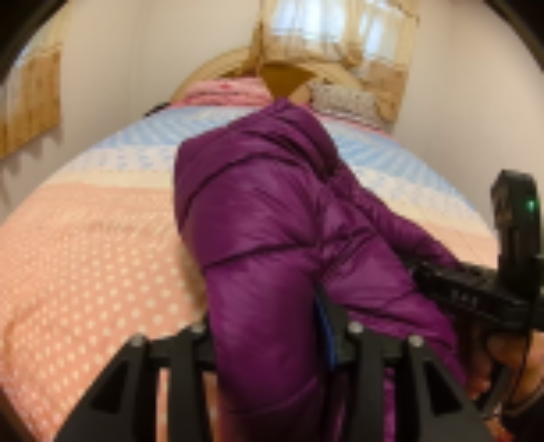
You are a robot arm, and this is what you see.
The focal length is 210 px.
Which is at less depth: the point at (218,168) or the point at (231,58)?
When the point at (218,168) and the point at (231,58) are compared by distance to the camera, the closer is the point at (218,168).
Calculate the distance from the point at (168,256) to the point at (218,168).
The point at (168,256) and the point at (218,168) sit about 6.0 inches from each other.
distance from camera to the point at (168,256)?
From where the picture was taken, the point at (168,256) is about 8.6 inches away.
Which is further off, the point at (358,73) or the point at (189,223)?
Between the point at (358,73) and the point at (189,223), the more distant from the lens is the point at (358,73).
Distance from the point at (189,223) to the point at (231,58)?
From the point at (231,58) to the point at (189,223) it is 73.1 inches.
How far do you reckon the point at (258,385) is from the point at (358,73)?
The vector from the point at (258,385) to the point at (358,73) has a length of 81.8 inches.
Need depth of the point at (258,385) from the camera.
Looking through the camera, the point at (258,385) is about 2.6 inches away.
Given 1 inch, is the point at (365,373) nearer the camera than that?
no
